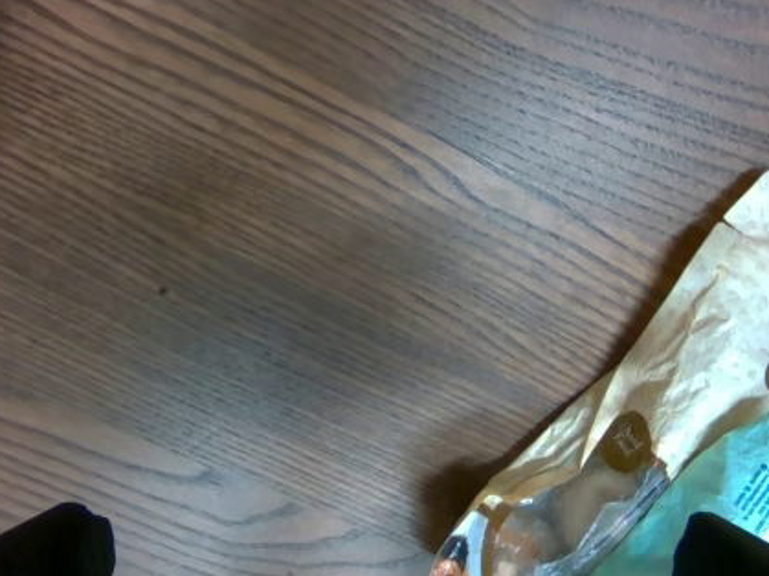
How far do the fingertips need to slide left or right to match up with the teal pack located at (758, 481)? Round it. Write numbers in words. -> right by thirteen centimetres
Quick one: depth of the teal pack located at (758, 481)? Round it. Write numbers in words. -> twenty centimetres
